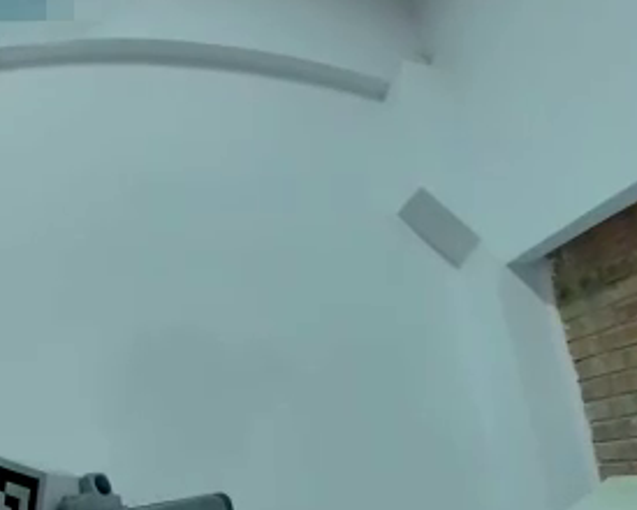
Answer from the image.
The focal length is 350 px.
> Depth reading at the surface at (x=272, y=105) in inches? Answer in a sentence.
The estimated depth of the surface at (x=272, y=105) from the camera is 43.6 in.
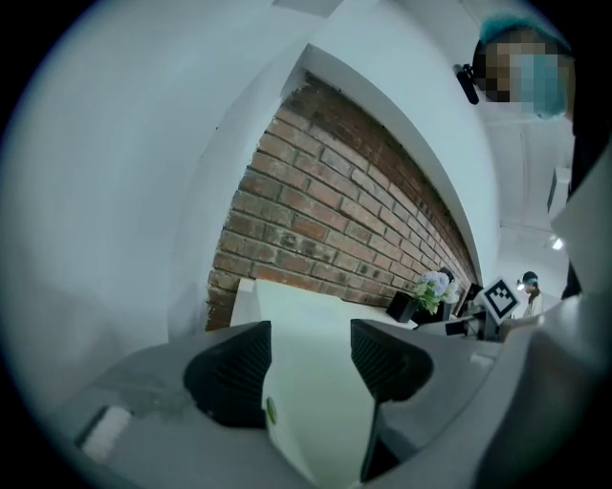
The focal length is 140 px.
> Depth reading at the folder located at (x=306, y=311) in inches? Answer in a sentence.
The estimated depth of the folder located at (x=306, y=311) from the camera is 10.2 in.
